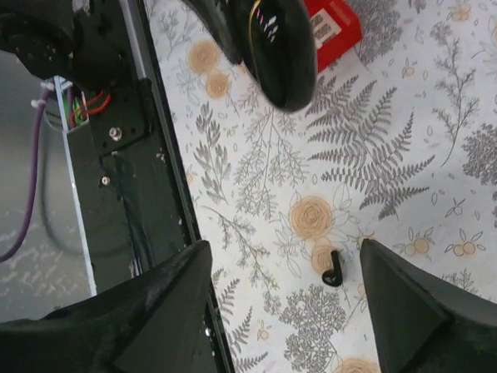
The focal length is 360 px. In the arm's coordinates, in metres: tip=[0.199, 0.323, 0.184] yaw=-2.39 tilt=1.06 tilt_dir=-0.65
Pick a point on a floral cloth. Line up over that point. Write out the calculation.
Floral cloth: at (454, 156)
Going straight down, the gripper lands at: (347, 254)
Error right in the picture: about 0.093 m
Error up in the picture: about 0.080 m
Picture right, in the arm's axes = (cos(yaw), sin(yaw)) = (cos(-2.39), sin(-2.39)) = (-0.731, -0.683)
Picture up, in the arm's axes = (-sin(yaw), cos(yaw)) = (0.683, -0.731)
Move = error right * picture right + error up * picture up = 0.093 * (-0.731, -0.683) + 0.080 * (0.683, -0.731) = (-0.013, -0.122) m
Target = tip + move = (0.199, 0.323) + (-0.013, -0.122) = (0.186, 0.201) m
Distance to move = sqrt((-0.013)^2 + (-0.122)^2) = 0.123 m
Already lined up (within 0.02 m)? 0.123 >= 0.02, so no
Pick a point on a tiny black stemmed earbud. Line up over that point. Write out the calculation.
Tiny black stemmed earbud: at (331, 276)
Going straight down, the gripper lands at: (347, 254)
Error right in the picture: about -0.014 m
Error up in the picture: about -0.020 m
Picture right, in the arm's axes = (cos(yaw), sin(yaw)) = (cos(-2.39), sin(-2.39)) = (-0.731, -0.683)
Picture up, in the arm's axes = (-sin(yaw), cos(yaw)) = (0.683, -0.731)
Move = error right * picture right + error up * picture up = -0.014 * (-0.731, -0.683) + (-0.020) * (0.683, -0.731) = (-0.003, 0.024) m
Target = tip + move = (0.199, 0.323) + (-0.003, 0.024) = (0.196, 0.347) m
Distance to move = sqrt((-0.003)^2 + 0.024^2) = 0.024 m
Already lined up (within 0.02 m)? 0.024 >= 0.02, so no
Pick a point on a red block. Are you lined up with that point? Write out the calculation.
Red block: at (334, 18)
Going straight down, the gripper lands at: (347, 254)
Error right in the picture: about -0.003 m
Error up in the picture: about 0.226 m
Picture right, in the arm's axes = (cos(yaw), sin(yaw)) = (cos(-2.39), sin(-2.39)) = (-0.731, -0.683)
Picture up, in the arm's axes = (-sin(yaw), cos(yaw)) = (0.683, -0.731)
Move = error right * picture right + error up * picture up = -0.003 * (-0.731, -0.683) + 0.226 * (0.683, -0.731) = (0.157, -0.163) m
Target = tip + move = (0.199, 0.323) + (0.157, -0.163) = (0.356, 0.160) m
Distance to move = sqrt(0.157^2 + (-0.163)^2) = 0.226 m
Lined up (within 0.02 m)? 0.226 >= 0.02, so no
